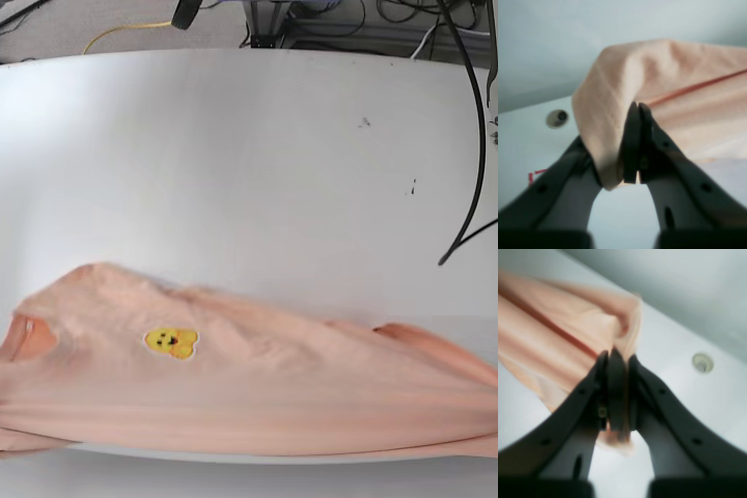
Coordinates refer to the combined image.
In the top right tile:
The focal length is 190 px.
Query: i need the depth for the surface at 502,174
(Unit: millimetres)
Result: 462 millimetres.
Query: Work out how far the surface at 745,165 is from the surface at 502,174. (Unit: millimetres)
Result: 565 millimetres.
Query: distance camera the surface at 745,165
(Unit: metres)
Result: 0.398 metres.
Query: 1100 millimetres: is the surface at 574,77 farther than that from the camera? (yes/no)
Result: No.
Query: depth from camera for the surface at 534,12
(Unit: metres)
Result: 0.415 metres.
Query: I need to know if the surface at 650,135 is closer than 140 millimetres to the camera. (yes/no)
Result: Yes.
